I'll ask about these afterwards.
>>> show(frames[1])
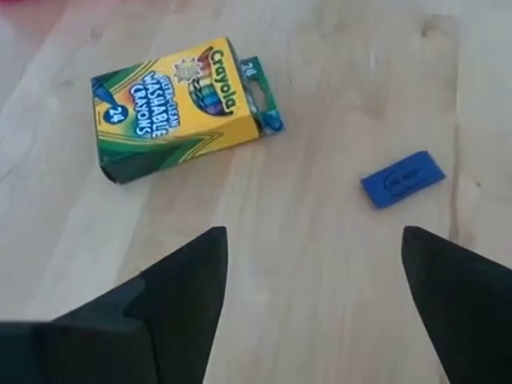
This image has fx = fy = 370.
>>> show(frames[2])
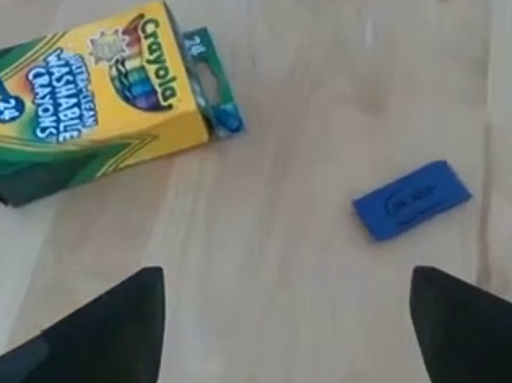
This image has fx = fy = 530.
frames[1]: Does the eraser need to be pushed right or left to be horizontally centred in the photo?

left

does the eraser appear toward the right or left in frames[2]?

right

